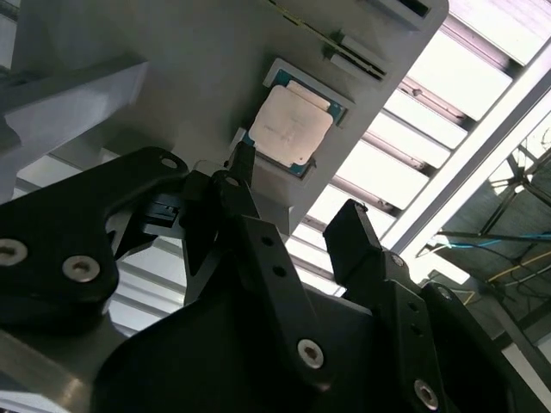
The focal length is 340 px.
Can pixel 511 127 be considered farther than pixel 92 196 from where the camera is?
Yes

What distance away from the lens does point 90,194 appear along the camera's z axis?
0.259 ft

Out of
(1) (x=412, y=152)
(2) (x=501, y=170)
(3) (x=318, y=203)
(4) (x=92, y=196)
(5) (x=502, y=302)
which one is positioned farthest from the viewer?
(5) (x=502, y=302)

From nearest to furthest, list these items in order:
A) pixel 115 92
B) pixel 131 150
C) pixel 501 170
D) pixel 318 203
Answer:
1. pixel 115 92
2. pixel 131 150
3. pixel 318 203
4. pixel 501 170

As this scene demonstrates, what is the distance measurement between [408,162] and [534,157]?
114.1 centimetres

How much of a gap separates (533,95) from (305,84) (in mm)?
151

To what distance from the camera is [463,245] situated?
111.7 cm

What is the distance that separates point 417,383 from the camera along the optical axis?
67 mm

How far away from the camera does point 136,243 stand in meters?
0.099

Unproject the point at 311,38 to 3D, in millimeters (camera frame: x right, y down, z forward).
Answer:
(22, -98, 200)

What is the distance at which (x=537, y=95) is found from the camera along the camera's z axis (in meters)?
0.218

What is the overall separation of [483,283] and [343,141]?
1.350m

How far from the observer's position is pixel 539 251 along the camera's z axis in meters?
1.268

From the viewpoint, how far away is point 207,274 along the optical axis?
0.316 feet

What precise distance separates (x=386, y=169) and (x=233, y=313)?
203 mm

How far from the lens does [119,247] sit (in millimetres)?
95

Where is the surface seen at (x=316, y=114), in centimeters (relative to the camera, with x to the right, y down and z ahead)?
(2.6, -5.5, 20.8)

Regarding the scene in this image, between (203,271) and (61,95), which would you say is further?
(61,95)

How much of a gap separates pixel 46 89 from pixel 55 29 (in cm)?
10.5

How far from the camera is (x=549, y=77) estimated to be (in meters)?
0.213

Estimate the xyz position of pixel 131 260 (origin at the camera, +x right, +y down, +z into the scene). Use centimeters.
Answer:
(-12.4, 4.8, 29.4)

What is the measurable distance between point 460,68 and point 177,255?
251 millimetres
